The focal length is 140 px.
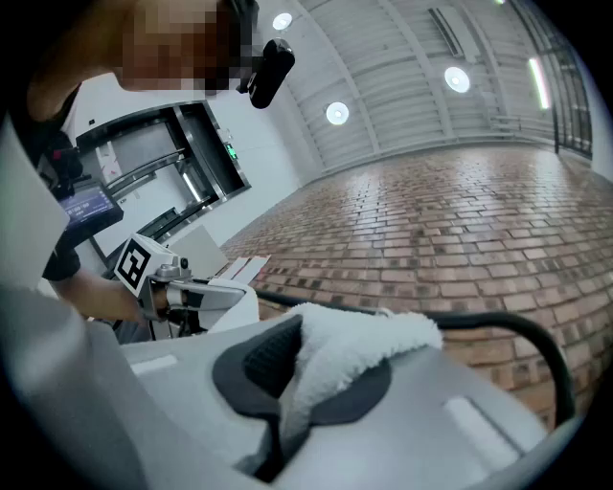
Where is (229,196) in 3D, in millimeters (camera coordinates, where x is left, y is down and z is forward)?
(1327, -812, 2216)

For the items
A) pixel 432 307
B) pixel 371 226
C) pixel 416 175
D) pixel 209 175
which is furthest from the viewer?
pixel 209 175

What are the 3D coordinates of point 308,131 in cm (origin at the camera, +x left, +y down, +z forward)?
(-3.9, -346.4, 377.3)

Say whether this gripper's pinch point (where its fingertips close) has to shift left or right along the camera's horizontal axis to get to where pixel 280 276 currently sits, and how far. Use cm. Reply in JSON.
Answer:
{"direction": "left", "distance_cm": 13.4}

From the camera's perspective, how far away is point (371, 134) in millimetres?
3090

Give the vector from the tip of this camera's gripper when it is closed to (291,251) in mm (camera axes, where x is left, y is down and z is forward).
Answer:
(93, -10, 792)

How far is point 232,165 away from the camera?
87.61 inches

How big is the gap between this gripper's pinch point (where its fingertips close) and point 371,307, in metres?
0.370

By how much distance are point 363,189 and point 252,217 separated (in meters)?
1.986

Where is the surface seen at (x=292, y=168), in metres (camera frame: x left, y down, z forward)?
(0.393, -1.983, 3.527)

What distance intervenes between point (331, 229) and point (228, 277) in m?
0.807

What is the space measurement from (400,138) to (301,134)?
287.2 centimetres

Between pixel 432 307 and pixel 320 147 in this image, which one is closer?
pixel 432 307

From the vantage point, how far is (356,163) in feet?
11.648

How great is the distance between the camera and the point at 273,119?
3.078 meters

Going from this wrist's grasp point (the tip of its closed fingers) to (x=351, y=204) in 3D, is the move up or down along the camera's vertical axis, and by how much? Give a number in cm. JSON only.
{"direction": "up", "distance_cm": 38.9}

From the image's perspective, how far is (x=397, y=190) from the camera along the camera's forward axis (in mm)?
1010

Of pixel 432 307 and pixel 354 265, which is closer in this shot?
pixel 432 307

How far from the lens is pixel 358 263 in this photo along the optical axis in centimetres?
56.7

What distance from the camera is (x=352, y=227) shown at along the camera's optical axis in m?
0.831

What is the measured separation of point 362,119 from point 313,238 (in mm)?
4104

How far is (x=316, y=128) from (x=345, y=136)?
0.916m

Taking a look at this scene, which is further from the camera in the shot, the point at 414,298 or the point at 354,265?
the point at 354,265

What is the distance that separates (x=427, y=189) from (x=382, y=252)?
2.444 feet

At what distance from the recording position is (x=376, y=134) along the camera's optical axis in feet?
10.088

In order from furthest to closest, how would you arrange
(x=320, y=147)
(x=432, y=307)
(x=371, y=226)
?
(x=320, y=147), (x=371, y=226), (x=432, y=307)

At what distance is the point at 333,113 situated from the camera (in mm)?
3074
